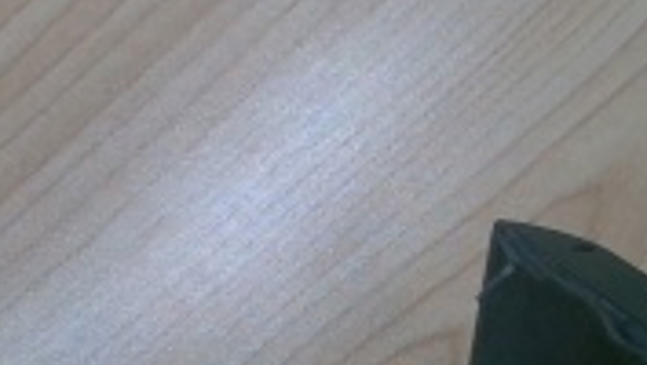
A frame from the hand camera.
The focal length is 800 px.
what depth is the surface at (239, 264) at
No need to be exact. 14 centimeters
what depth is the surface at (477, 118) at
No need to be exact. 16 centimeters
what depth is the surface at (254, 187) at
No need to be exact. 15 centimeters
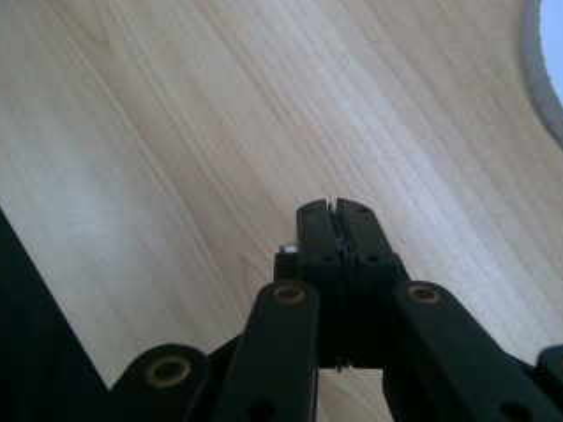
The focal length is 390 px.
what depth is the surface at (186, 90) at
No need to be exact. 21 centimeters
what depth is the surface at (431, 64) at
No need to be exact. 20 centimeters
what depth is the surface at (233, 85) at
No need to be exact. 21 centimeters
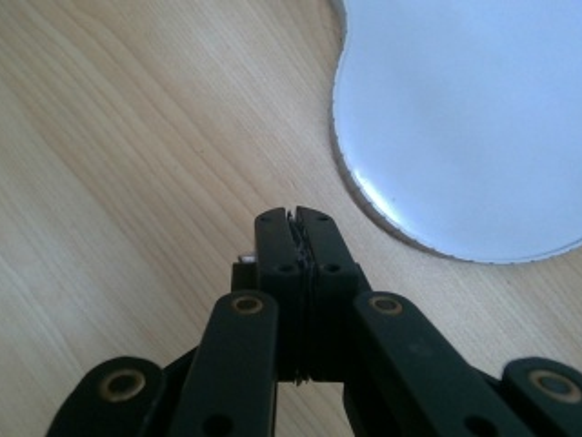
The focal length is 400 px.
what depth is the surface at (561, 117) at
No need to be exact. 22 centimeters
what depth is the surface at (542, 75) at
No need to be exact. 23 centimeters
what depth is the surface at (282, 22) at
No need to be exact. 24 centimeters
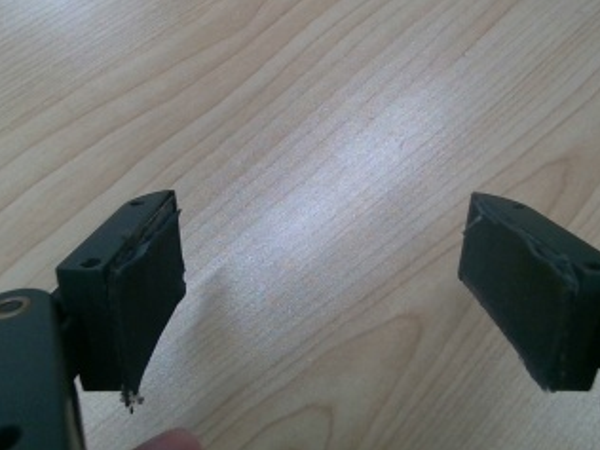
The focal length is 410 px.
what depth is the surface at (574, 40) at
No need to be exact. 17 centimeters
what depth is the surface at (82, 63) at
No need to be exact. 16 centimeters
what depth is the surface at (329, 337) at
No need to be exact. 13 centimeters
